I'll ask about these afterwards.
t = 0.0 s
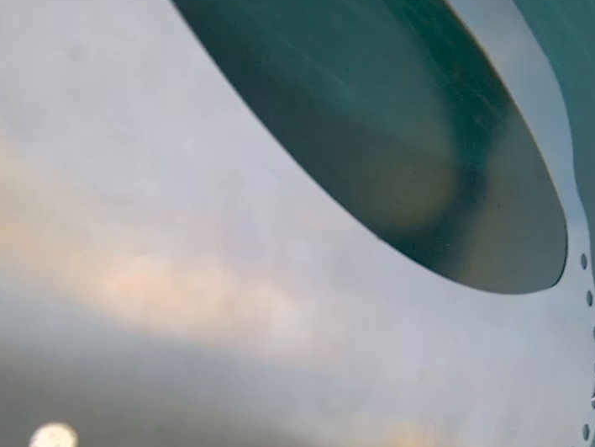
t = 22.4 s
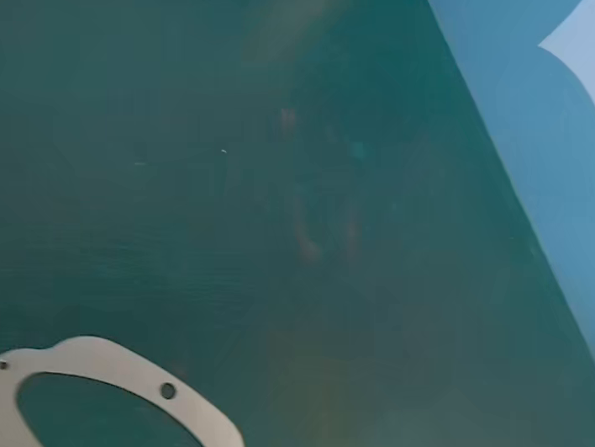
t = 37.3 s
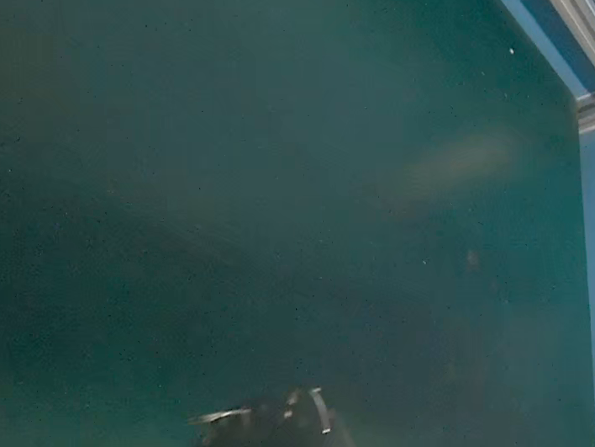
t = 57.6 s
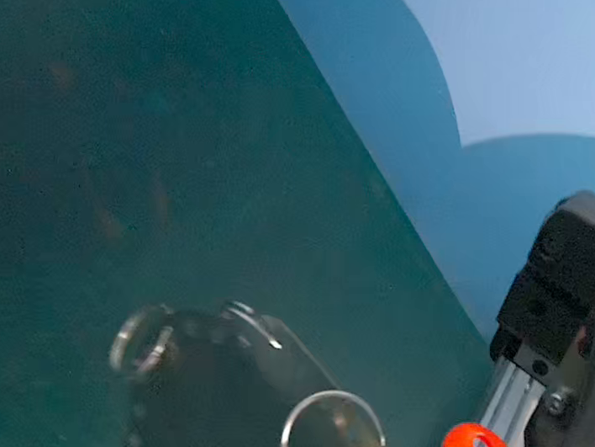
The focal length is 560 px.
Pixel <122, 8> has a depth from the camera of 52.5 centimetres.
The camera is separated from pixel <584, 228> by 15.2 centimetres.
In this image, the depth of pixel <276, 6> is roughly 67.4 centimetres.
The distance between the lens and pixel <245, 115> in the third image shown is 34.4 centimetres.
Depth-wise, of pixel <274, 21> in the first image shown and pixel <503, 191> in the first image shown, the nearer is pixel <274, 21> in the first image shown.
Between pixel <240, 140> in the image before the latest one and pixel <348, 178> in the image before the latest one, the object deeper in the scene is pixel <348, 178> in the image before the latest one.
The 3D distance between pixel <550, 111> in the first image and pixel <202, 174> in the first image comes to 10.1 centimetres.
